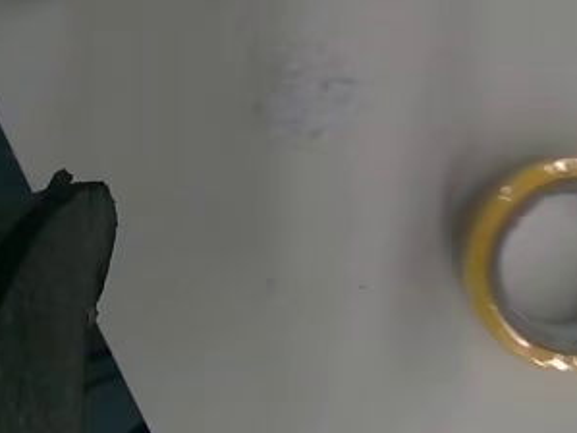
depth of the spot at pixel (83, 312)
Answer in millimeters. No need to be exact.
about 92 mm
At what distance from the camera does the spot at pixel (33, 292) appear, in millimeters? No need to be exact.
about 75 mm
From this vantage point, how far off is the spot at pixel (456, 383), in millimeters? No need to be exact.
about 171 mm
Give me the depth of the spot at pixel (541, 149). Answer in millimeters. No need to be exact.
about 167 mm
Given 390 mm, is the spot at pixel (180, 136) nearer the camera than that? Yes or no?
yes
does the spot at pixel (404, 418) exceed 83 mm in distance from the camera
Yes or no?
yes
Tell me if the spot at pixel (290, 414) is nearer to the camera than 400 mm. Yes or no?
yes
